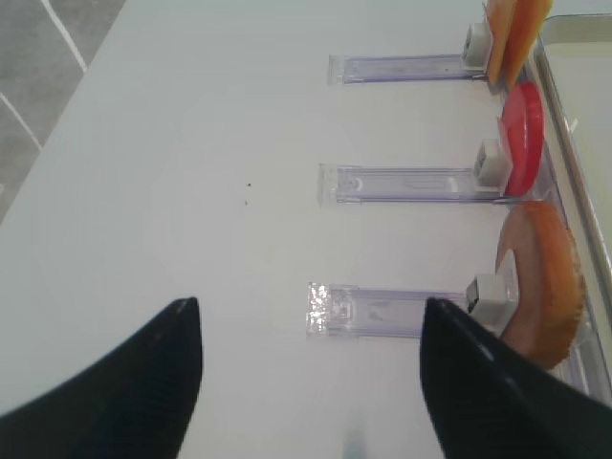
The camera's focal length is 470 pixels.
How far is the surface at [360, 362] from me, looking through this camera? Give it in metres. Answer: 0.311 m
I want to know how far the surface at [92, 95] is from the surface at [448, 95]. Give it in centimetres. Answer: 37.4 cm
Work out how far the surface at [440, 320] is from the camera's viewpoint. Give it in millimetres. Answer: 102 mm
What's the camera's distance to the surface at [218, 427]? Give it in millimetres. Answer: 297 mm
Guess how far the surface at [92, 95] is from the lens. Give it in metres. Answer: 0.514 m
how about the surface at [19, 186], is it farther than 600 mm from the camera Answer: no
